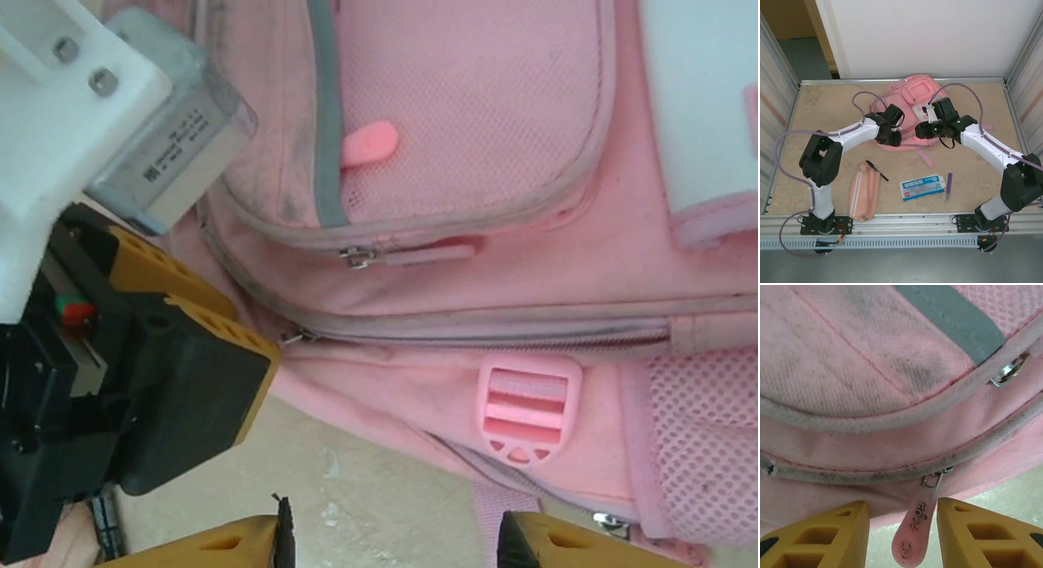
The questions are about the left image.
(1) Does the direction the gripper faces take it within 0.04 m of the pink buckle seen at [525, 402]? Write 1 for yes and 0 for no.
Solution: 0
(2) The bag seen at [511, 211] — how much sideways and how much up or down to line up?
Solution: Right: 0.035 m; up: 0.028 m.
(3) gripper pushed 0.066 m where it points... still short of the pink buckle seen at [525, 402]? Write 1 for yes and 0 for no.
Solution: 1
